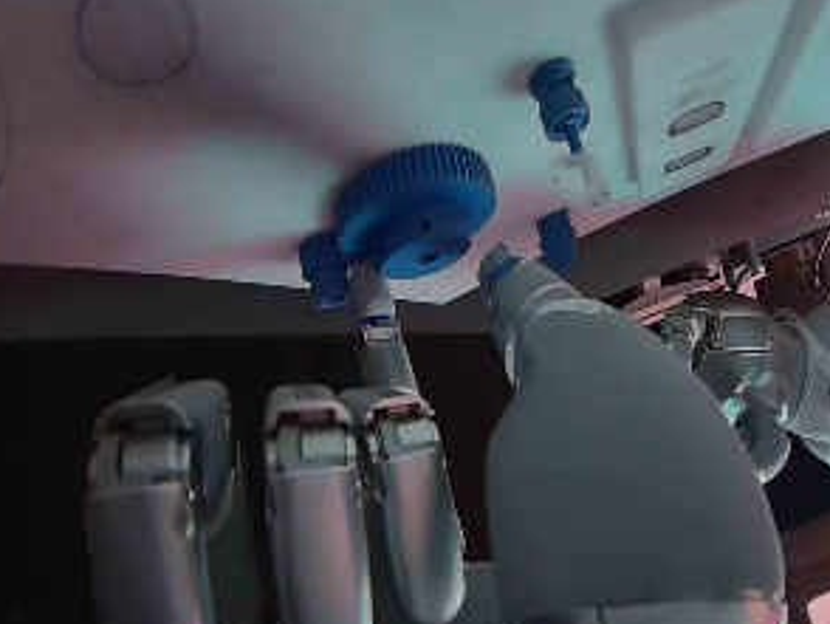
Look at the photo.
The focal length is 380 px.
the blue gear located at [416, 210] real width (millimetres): 55
